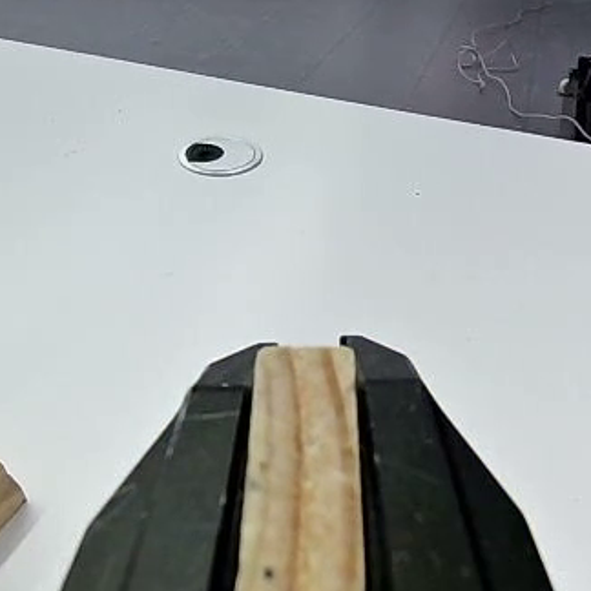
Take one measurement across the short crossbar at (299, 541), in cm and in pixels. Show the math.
Actual span ≈ 1.3 cm
Endpoints: (239, 541), (363, 541)
Apparent span = 363 − 239 = 124 px
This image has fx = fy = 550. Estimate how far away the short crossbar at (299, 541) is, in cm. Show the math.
Distance = focal length × actual span / apparent span = 550 × 1.3 / 124 = 5.8 cm
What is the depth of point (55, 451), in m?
0.201
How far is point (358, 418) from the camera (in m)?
0.072
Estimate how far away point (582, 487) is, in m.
0.199
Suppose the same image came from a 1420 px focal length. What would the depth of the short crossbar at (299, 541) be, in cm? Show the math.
Distance = focal length × actual span / apparent span = 1420 × 1.3 / 124 = 14.9 cm
